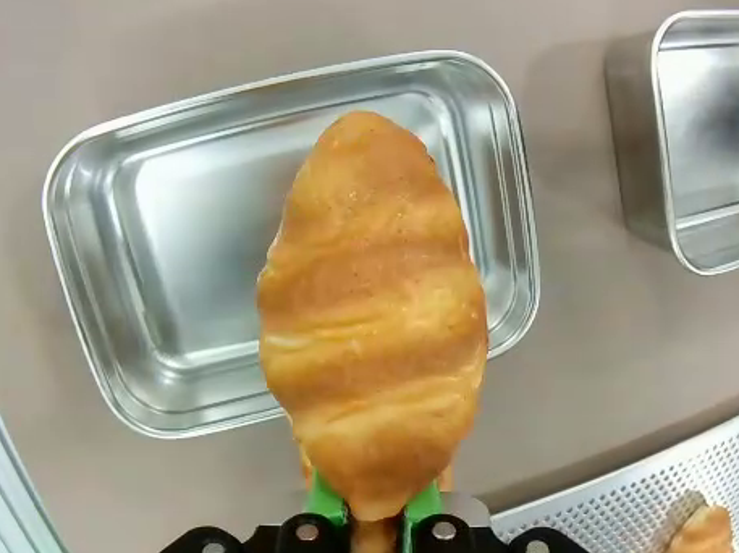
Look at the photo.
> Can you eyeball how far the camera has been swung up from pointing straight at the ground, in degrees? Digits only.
17
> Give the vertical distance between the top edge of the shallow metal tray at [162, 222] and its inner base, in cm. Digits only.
5.5
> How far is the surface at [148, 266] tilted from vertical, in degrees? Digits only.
81
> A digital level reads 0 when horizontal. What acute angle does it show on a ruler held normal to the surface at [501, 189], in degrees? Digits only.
13
